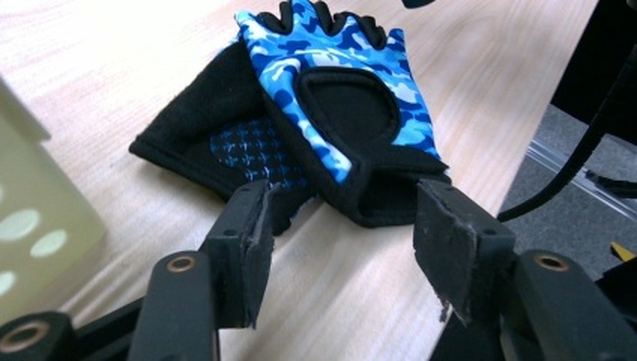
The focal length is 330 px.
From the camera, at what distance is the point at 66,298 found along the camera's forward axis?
0.106 meters

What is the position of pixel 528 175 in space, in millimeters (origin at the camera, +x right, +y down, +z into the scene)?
(677, -18, 1048)

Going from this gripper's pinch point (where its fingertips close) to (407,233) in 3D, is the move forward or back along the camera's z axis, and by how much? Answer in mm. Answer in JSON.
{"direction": "forward", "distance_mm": 28}

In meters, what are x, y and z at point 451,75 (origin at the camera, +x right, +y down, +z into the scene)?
(0.082, -0.065, 0.201)

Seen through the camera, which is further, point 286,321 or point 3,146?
point 286,321

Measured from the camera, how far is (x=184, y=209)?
128mm

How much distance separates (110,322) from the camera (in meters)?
0.062

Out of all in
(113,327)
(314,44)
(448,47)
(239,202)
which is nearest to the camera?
(113,327)

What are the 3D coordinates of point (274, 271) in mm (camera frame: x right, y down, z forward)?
(-17, 34, 123)

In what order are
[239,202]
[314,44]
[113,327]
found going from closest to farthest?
1. [113,327]
2. [239,202]
3. [314,44]

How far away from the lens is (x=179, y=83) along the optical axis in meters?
0.159

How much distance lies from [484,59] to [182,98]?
192mm

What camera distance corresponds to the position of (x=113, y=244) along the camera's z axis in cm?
11.7

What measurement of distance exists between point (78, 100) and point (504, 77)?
23.9 centimetres

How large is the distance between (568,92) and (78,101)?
4.564 ft

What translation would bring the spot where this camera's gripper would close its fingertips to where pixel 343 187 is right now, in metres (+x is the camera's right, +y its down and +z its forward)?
(-0.001, -0.005, 0.007)

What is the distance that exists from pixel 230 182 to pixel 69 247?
0.055m

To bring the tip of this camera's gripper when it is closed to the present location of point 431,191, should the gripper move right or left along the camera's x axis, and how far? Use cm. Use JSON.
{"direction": "right", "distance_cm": 2.2}

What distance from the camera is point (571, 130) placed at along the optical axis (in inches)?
47.29

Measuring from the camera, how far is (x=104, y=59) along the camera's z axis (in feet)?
0.519

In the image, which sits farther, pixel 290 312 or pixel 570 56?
pixel 570 56

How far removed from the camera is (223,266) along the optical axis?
0.228 feet

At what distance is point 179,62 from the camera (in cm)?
16.6

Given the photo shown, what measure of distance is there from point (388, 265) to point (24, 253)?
117 mm

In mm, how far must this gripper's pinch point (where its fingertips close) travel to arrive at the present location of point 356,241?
29

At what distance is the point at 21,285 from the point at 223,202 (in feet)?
0.213

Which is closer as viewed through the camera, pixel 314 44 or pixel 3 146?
pixel 3 146
